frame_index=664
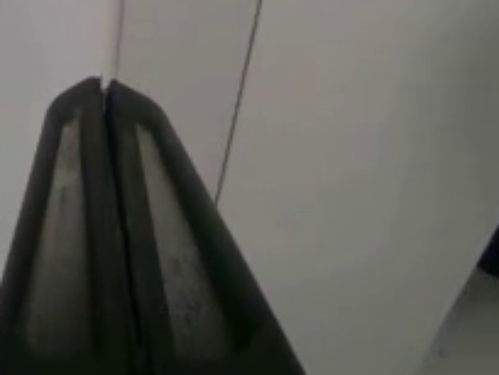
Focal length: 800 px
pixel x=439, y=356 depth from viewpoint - 1174 mm
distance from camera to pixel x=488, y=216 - 790 mm
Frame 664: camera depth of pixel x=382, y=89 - 616 mm
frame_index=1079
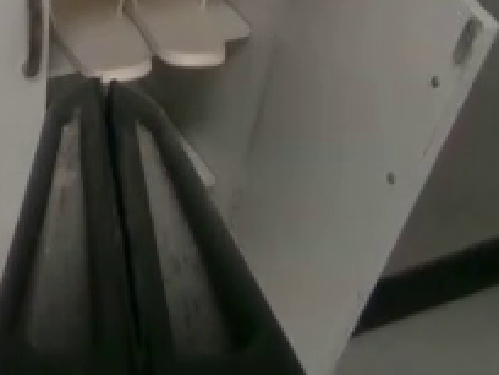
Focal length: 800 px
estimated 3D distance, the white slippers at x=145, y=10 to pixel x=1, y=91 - 238 mm
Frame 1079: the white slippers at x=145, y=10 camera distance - 858 mm
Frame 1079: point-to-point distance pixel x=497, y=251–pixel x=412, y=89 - 899 mm
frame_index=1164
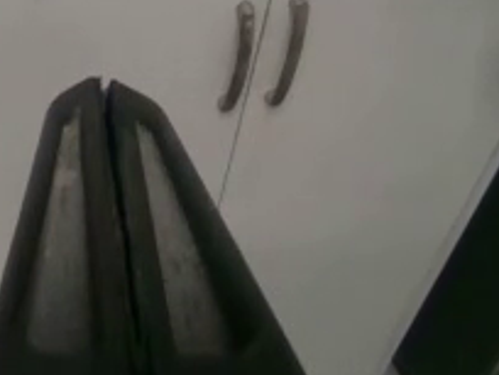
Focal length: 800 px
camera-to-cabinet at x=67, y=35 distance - 572 mm
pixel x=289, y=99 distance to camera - 716 mm
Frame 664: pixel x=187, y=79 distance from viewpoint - 658 mm
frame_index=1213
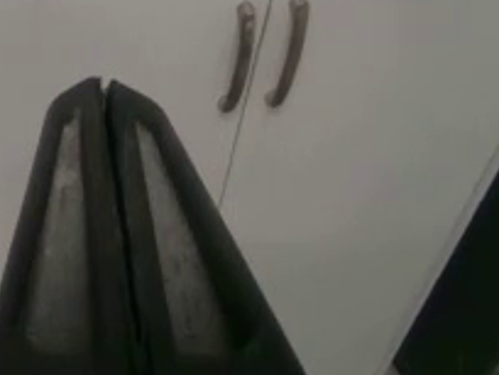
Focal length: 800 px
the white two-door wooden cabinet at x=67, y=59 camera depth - 588 mm
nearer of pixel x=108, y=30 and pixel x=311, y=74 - Pixel x=108, y=30
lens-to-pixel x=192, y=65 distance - 644 mm
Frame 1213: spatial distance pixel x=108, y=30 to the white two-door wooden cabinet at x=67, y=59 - 38 mm
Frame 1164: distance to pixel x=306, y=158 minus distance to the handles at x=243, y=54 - 137 mm
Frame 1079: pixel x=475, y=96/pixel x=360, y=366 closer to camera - Pixel x=475, y=96
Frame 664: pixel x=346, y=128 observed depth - 633 mm
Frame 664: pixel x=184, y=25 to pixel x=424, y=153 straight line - 215 mm
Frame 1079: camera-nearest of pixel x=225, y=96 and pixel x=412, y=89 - Pixel x=412, y=89
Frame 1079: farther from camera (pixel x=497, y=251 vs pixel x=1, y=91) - Pixel x=497, y=251
